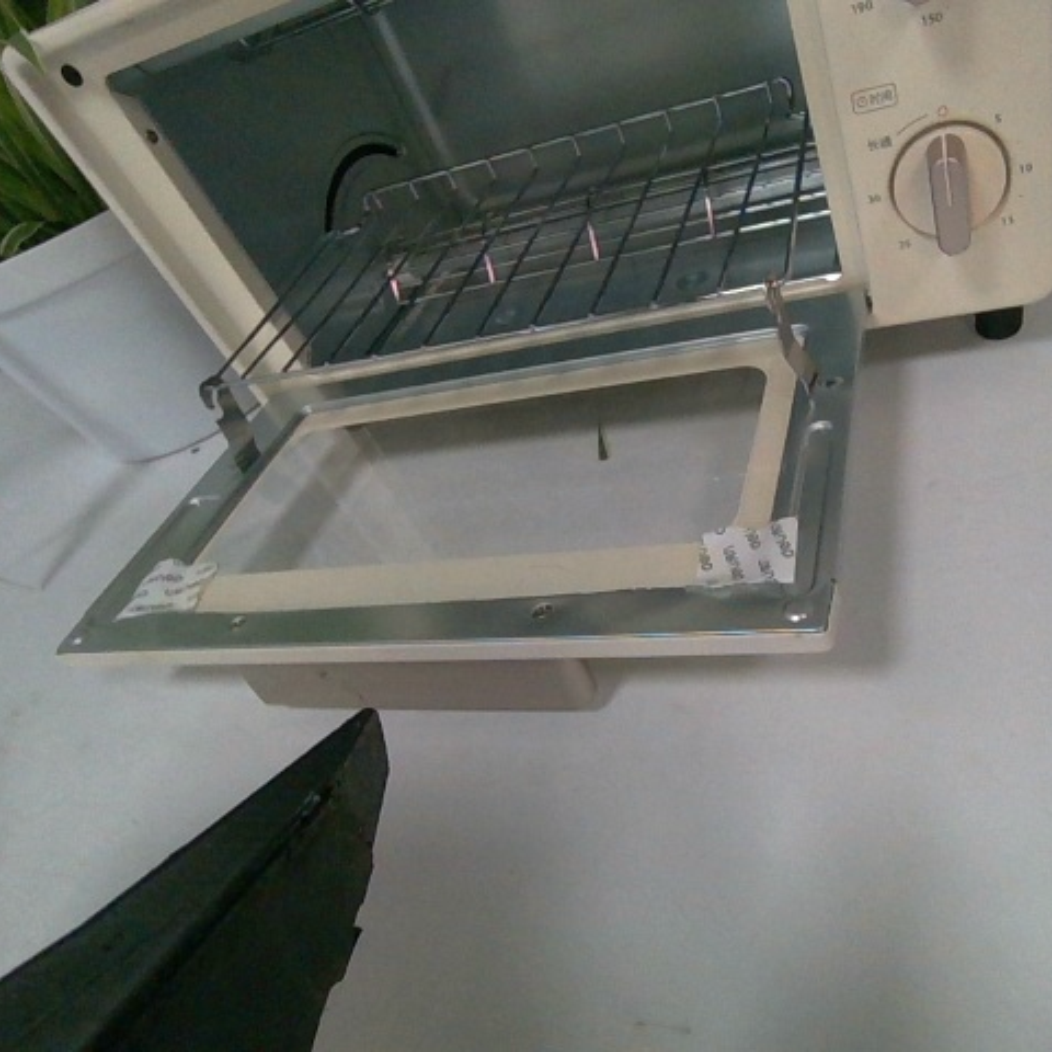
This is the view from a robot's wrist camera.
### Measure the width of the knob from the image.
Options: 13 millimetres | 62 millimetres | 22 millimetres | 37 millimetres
37 millimetres

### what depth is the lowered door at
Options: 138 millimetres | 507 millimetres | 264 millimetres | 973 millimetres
264 millimetres

